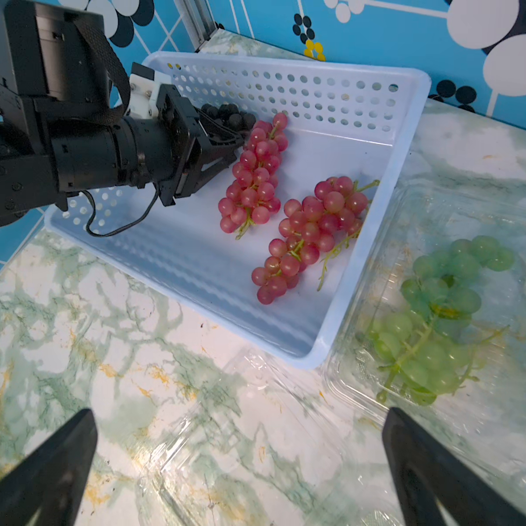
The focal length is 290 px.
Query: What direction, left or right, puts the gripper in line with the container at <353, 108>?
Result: That's right.
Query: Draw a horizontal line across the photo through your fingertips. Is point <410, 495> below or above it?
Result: Point <410, 495> appears below the fingertips in the photo.
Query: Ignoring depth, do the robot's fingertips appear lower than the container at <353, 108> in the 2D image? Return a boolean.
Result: True.
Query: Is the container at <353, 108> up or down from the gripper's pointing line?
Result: Shift up.
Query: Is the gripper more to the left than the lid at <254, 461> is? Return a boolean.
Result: true
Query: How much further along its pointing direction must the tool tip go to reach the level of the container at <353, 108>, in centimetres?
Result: Estimated 27.7 centimetres.
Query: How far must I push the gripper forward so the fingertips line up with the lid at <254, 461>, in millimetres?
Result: The lid at <254, 461>: 94 millimetres.
